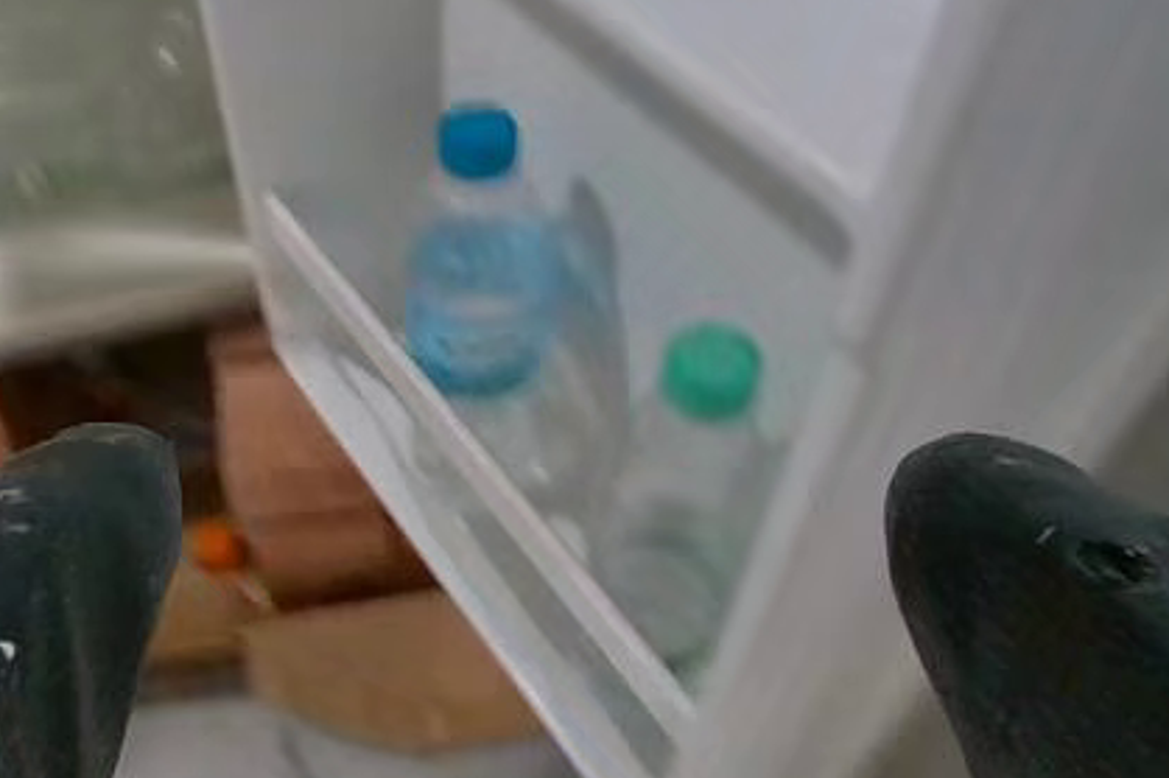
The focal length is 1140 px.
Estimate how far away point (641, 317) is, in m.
0.442
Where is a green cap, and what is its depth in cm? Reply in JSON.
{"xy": [725, 359], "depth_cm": 37.9}
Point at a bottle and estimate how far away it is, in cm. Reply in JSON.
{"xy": [485, 270], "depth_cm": 41.6}
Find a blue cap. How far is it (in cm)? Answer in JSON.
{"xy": [479, 135], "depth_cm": 39.1}
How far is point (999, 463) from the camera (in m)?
0.088
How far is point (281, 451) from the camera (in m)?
0.707
